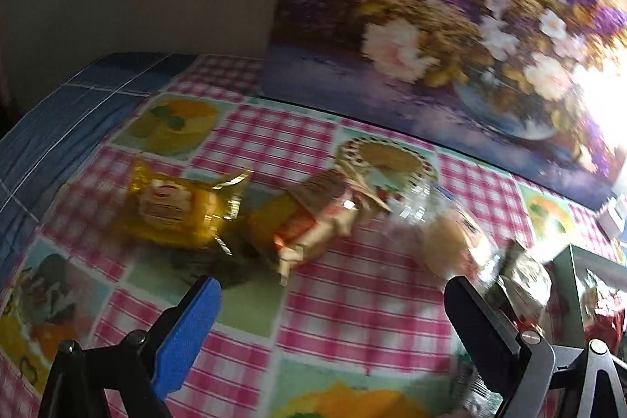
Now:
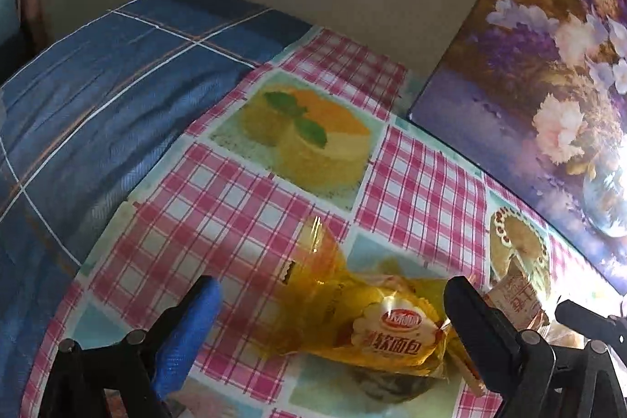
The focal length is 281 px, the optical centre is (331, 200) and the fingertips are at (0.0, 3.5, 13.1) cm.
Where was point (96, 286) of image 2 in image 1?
[44, 229]
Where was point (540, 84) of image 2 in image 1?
[356, 20]
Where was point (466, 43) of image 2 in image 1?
[281, 19]
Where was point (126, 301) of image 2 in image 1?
[57, 232]
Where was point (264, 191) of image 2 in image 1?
[135, 161]
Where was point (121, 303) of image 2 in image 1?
[54, 234]
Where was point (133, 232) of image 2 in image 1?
[66, 198]
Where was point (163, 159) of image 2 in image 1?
[86, 159]
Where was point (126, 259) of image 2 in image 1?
[60, 212]
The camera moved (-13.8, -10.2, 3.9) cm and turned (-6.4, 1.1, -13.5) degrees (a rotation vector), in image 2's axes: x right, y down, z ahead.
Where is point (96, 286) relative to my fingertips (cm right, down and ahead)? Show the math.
In image 1: (44, 229)
Lens distortion: too large to triangulate
Estimated depth ≈ 11.2 cm
Right of the camera ≈ -13.3 cm
Down from the camera ≈ 4.9 cm
Offset = (right, down, depth) - fingertips = (-13.3, 4.9, 11.2) - (0.0, 3.5, 13.1) = (-13.3, 1.4, -1.9) cm
Would closing now pinch that exact spot? no
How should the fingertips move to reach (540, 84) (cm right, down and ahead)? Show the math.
In image 1: (356, 20)
Lens distortion: too large to triangulate
Estimated depth ≈ 20.6 cm
Right of the camera ≈ 21.0 cm
Down from the camera ≈ -11.6 cm
Offset = (right, down, depth) - fingertips = (21.0, -11.6, 20.6) - (0.0, 3.5, 13.1) = (21.0, -15.1, 7.5) cm
Would closing now pinch that exact spot? no
